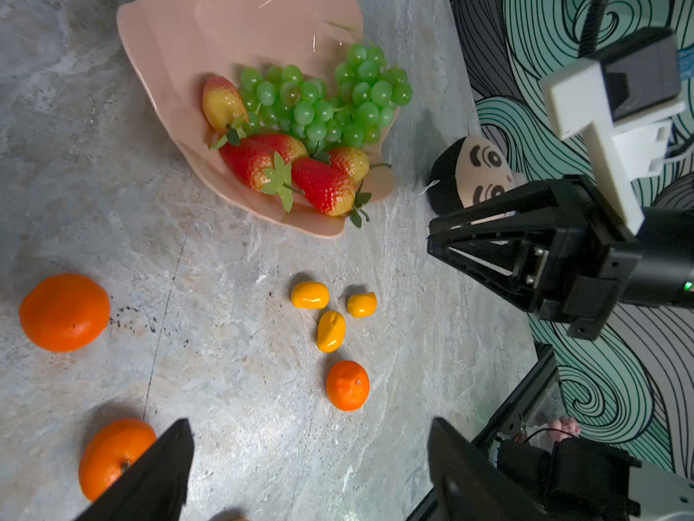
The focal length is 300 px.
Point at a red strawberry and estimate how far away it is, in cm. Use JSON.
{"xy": [223, 102], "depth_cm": 23.0}
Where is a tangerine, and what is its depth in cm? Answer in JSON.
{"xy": [64, 311], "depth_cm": 17.1}
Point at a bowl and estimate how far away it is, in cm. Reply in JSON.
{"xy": [196, 31], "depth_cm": 25.2}
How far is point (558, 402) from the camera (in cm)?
57.3
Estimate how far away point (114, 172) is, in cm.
22.1
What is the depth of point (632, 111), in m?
0.149
